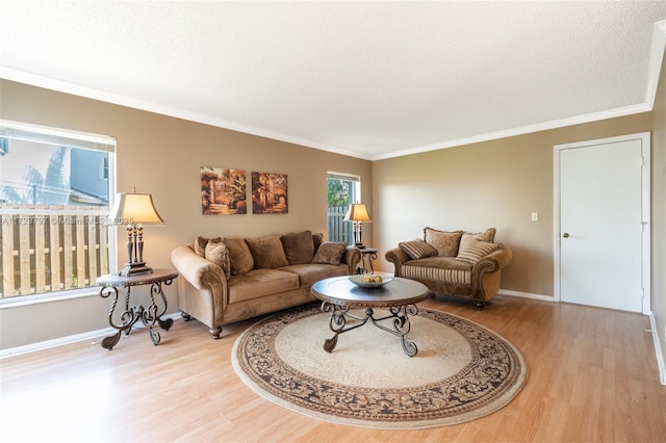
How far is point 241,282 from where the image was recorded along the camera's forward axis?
311 cm

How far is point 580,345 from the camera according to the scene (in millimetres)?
2643

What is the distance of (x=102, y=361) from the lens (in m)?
2.43

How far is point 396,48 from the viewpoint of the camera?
221cm

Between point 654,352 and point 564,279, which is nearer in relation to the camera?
point 654,352

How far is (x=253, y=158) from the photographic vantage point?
13.8 feet

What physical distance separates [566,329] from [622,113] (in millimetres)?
2581

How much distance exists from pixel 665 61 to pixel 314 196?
395cm

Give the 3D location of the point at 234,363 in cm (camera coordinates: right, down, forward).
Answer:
(-77, 111, 240)

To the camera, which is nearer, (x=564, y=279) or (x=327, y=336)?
(x=327, y=336)

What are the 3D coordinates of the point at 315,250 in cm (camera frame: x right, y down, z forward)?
(-25, 42, 448)

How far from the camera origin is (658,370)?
2174 mm

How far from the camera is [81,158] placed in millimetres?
2980

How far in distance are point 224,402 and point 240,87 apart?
259 cm

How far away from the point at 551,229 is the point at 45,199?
563cm

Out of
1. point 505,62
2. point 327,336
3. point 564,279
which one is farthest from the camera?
point 564,279

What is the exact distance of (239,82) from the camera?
109 inches

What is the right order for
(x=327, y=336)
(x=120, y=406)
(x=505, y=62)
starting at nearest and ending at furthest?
(x=120, y=406) < (x=505, y=62) < (x=327, y=336)

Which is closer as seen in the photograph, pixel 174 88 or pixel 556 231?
pixel 174 88

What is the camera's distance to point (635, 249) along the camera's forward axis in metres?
3.49

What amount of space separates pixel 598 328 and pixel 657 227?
109cm

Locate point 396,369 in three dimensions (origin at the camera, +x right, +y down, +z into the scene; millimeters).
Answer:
(466, 1080, 2230)

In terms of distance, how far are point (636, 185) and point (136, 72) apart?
5.23 metres
